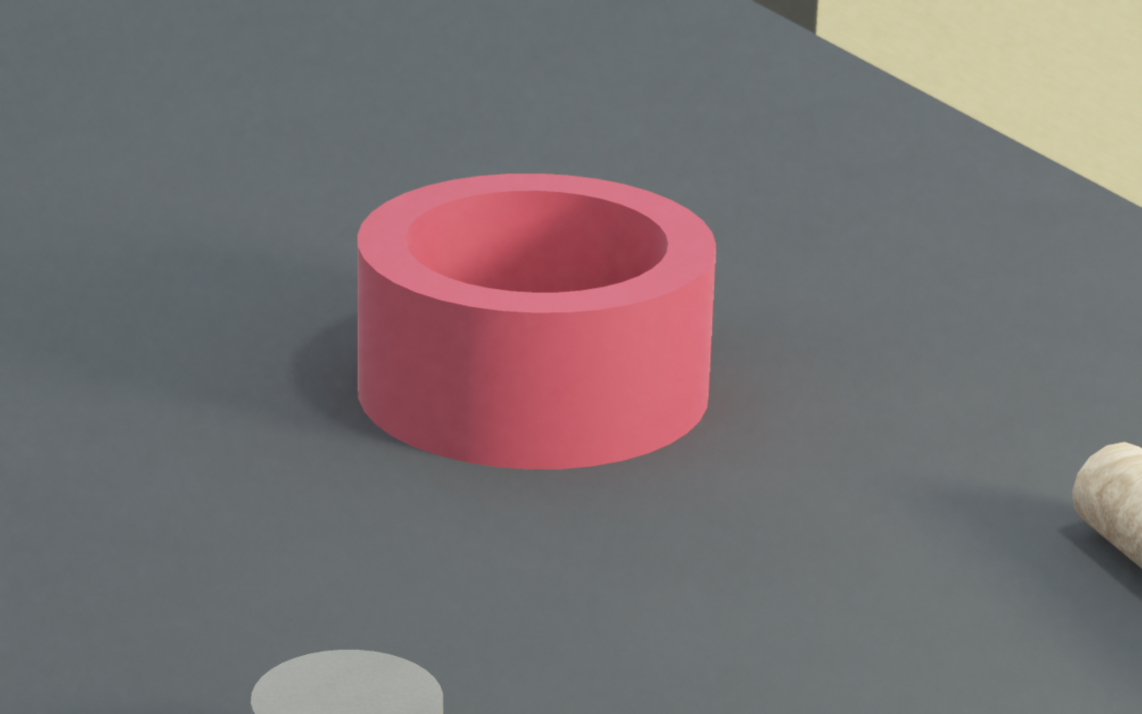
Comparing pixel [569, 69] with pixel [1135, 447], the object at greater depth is pixel [569, 69].
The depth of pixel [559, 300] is 904 mm.
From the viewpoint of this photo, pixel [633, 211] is 966 mm away.
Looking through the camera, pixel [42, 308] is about 1007 mm away.
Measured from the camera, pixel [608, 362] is 907 mm away.
